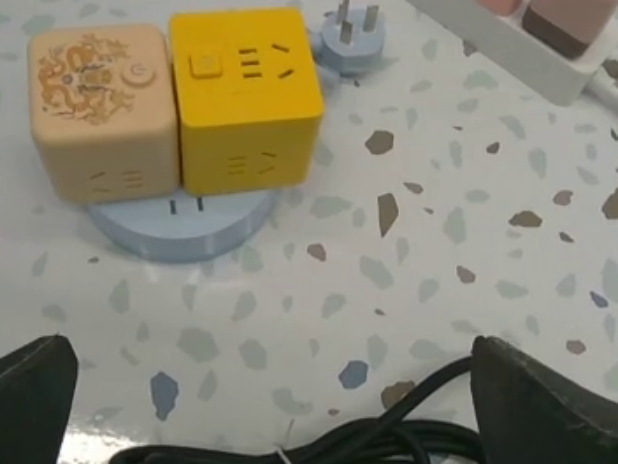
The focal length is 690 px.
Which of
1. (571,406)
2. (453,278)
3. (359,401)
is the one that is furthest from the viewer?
(453,278)

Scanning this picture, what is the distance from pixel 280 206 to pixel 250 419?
112 millimetres

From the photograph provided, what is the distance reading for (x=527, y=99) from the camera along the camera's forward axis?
0.418m

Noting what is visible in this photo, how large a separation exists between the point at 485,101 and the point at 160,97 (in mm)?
217

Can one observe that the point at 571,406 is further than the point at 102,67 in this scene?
No

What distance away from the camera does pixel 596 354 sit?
1.141 feet

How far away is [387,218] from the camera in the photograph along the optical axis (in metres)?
0.368

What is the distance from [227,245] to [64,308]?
83 mm

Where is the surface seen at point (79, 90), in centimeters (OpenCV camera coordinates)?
(-9.1, -5.6, 27.3)

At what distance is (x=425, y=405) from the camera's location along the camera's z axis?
0.324 meters

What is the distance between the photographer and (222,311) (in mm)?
332

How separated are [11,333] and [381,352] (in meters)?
0.174

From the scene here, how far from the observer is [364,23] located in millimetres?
384

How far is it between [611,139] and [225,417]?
0.281 meters

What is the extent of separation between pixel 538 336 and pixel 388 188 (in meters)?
0.110

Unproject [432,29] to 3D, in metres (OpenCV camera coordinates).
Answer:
(0.078, -0.128, 0.434)

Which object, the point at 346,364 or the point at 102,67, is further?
the point at 346,364

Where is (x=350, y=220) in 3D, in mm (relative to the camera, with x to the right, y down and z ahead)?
(22, -6, 364)

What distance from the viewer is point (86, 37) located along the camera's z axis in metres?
0.283

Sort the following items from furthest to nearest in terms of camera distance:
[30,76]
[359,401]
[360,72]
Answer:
[360,72] > [359,401] > [30,76]

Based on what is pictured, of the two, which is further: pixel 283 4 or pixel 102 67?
pixel 283 4

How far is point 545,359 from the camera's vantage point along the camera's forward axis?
0.343 meters

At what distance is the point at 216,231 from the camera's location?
319 millimetres
